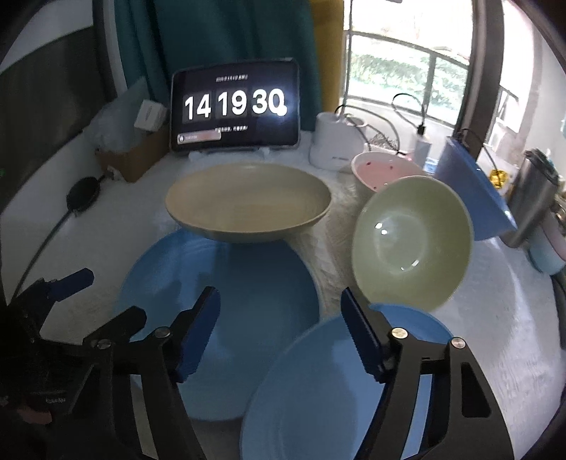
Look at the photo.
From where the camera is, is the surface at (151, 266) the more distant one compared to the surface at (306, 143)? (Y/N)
N
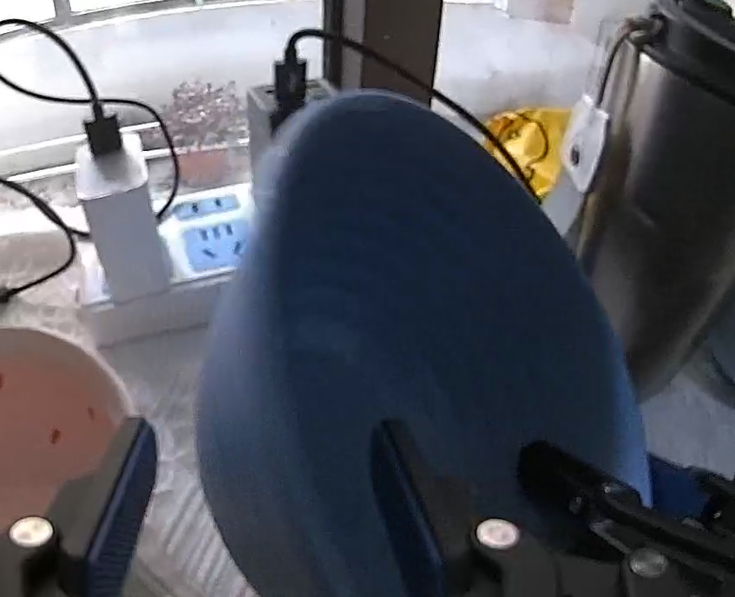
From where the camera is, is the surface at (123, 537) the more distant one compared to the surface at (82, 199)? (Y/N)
N
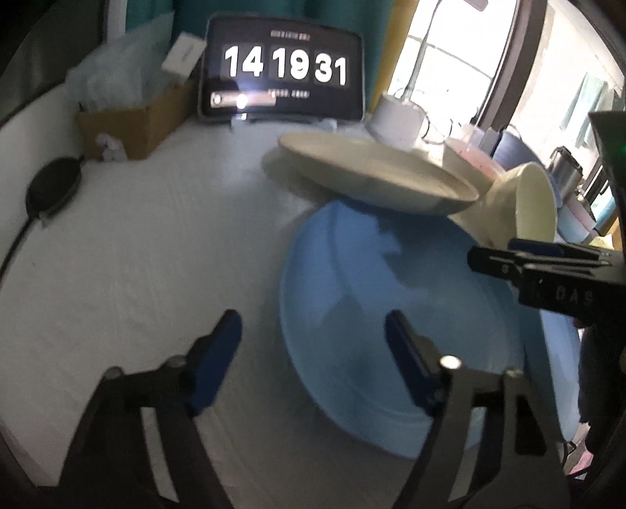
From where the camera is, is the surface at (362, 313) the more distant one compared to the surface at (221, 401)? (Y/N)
Y
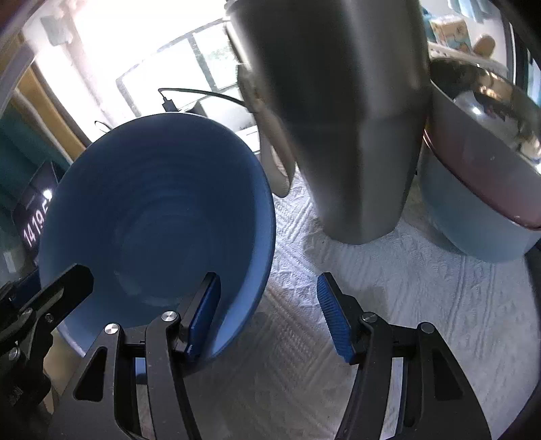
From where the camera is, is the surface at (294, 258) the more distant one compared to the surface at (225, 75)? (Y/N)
N
